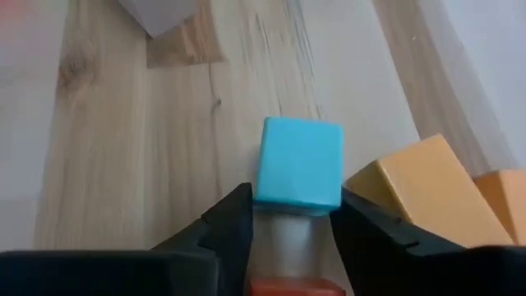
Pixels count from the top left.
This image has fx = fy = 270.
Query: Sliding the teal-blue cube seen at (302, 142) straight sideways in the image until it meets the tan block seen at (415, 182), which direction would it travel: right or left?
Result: right
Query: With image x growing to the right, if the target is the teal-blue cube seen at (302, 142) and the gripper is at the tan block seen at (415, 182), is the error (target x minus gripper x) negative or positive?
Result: negative
